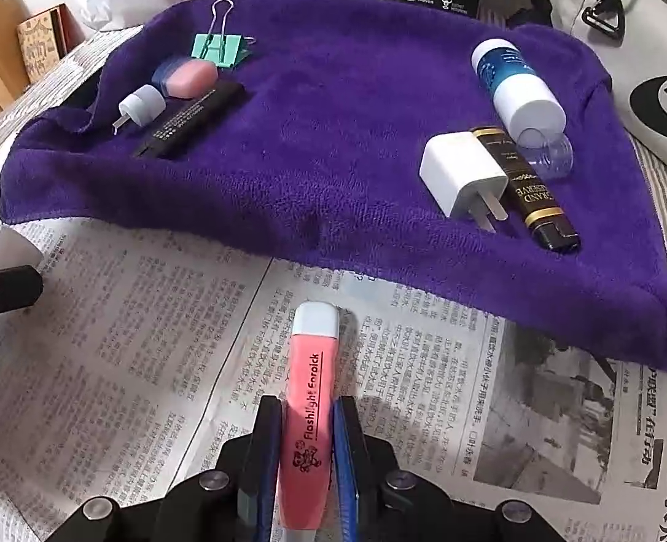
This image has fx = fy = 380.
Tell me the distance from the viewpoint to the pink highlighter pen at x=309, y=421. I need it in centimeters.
Estimated at 11.2 centimeters.
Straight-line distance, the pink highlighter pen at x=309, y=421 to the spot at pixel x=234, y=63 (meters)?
That's roughly 0.233 meters.
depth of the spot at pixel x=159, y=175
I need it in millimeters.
About 136 millimeters from the camera.
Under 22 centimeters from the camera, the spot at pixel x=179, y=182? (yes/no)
Yes.
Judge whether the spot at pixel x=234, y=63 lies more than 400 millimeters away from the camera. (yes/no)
No.
